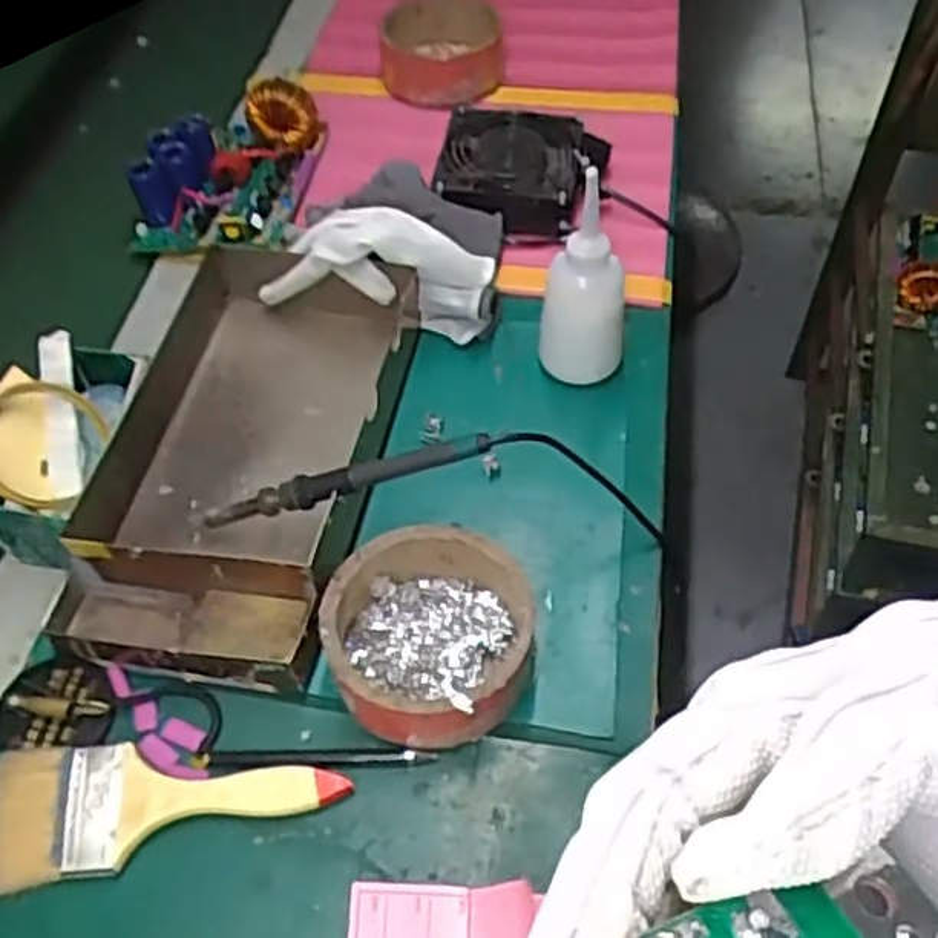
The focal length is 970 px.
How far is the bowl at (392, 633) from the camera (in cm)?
58.0
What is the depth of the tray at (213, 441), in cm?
66.9
